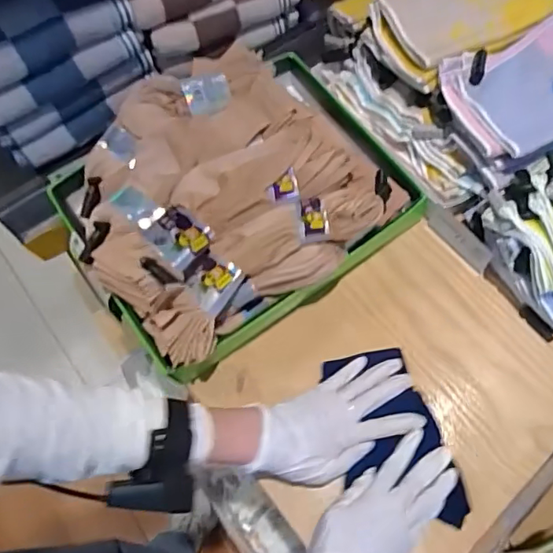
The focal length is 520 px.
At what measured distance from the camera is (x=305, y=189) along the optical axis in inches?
21.61

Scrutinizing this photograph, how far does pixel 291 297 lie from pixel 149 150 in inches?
8.95

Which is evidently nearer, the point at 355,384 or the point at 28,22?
the point at 355,384

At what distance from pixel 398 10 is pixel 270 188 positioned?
0.277 m

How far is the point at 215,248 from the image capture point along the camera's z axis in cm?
55.1

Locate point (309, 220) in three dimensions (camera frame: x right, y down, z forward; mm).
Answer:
(38, -56, 530)

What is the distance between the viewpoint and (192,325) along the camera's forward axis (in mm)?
517

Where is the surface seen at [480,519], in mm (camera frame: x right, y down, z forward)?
(206, 245, 486)

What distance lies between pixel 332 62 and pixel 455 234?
288mm

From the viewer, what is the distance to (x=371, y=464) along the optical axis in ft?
1.688

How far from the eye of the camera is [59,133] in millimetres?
681

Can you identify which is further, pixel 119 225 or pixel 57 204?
pixel 57 204

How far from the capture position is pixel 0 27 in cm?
59.2

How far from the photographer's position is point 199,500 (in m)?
1.379

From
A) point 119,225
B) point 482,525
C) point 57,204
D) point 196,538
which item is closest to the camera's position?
point 482,525

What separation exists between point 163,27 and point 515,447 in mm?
626

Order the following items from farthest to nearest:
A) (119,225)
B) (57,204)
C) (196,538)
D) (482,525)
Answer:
(196,538) > (57,204) > (119,225) > (482,525)

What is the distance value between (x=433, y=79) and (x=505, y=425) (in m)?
0.401

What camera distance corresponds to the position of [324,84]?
709 millimetres

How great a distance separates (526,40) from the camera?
59.4 cm

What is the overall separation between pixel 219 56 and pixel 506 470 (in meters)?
0.594

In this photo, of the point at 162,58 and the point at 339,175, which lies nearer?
the point at 339,175

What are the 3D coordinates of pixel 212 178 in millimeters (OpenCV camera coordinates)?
(-61, -103, 570)
